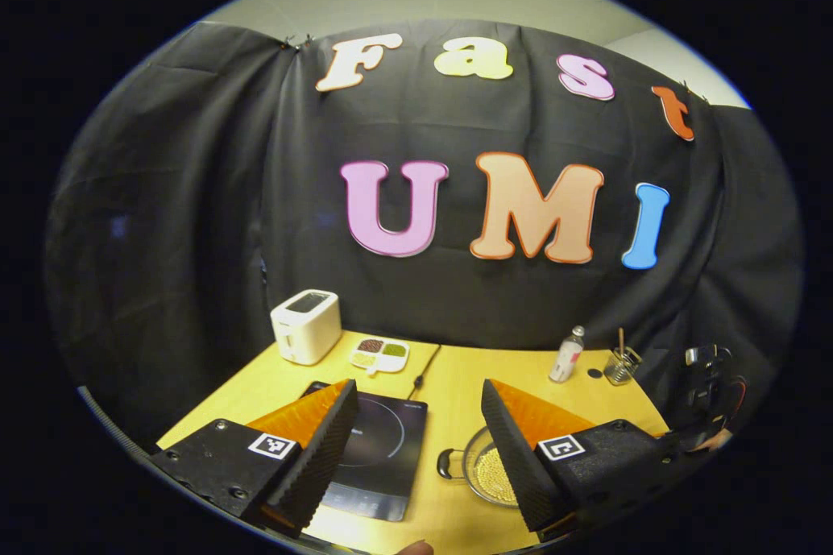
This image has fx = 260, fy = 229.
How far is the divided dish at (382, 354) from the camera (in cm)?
72.2
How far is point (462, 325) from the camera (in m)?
0.736
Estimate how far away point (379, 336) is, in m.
0.802
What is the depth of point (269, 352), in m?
0.629
